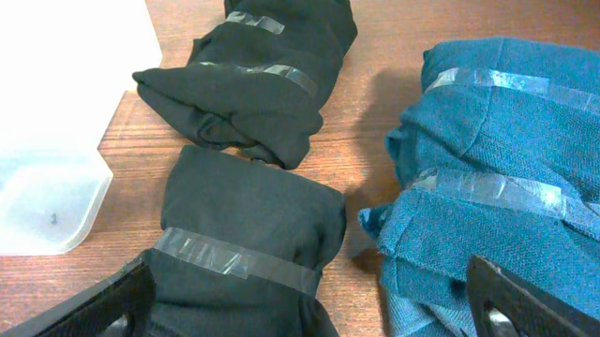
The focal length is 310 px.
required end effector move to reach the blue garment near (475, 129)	10 cm right, then 2 cm up, then 9 cm forward
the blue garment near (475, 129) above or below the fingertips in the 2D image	above
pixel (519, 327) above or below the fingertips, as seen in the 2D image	below
